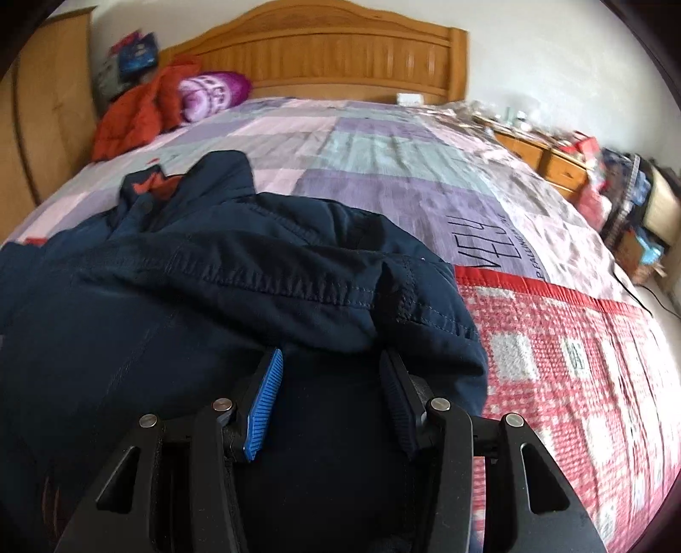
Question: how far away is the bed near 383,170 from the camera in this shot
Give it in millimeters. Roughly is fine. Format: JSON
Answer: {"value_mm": 404}

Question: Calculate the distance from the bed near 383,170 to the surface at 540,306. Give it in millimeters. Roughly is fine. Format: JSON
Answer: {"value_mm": 324}

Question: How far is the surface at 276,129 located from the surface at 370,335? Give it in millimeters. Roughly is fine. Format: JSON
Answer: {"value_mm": 741}

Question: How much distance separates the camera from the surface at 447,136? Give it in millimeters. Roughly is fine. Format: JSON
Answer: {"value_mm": 689}

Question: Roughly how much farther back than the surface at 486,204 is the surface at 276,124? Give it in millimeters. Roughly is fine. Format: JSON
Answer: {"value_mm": 357}

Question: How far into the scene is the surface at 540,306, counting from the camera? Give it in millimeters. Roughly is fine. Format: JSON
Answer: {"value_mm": 195}

